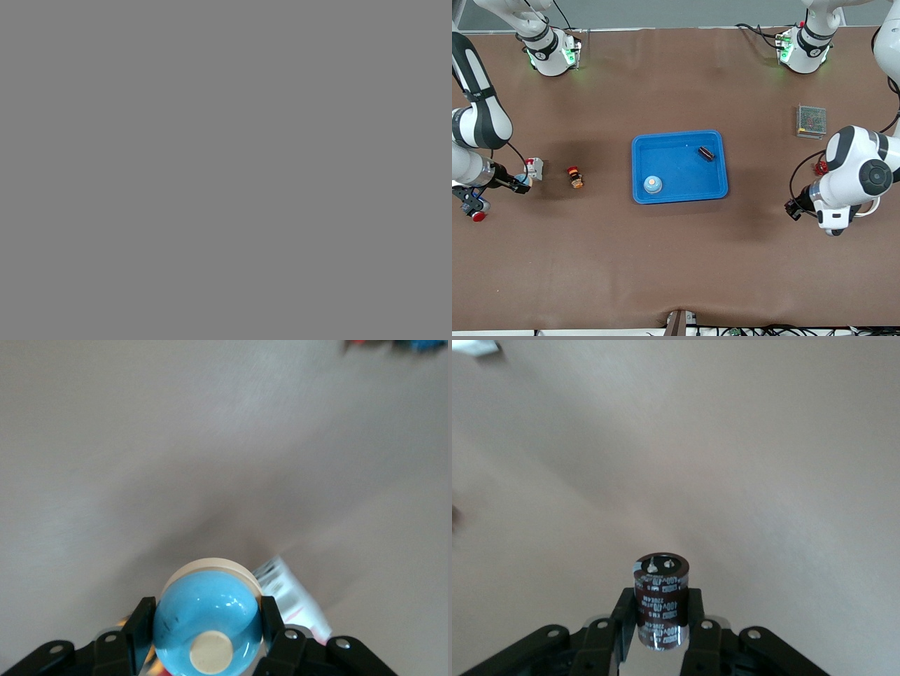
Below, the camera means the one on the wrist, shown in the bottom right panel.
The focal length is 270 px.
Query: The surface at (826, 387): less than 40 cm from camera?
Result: yes
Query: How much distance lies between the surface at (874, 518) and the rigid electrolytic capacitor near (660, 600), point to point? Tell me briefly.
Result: I get 27 cm.
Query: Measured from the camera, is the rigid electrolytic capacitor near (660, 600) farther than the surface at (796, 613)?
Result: no
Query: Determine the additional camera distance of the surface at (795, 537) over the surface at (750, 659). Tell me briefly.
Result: Close to 19 cm.
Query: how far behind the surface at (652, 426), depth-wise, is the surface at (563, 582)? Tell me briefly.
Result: The surface at (563, 582) sits 4 cm further back.
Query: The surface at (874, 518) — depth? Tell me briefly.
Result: Maybe 28 cm.
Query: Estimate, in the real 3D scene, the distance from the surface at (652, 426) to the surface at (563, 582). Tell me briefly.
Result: About 19 cm.
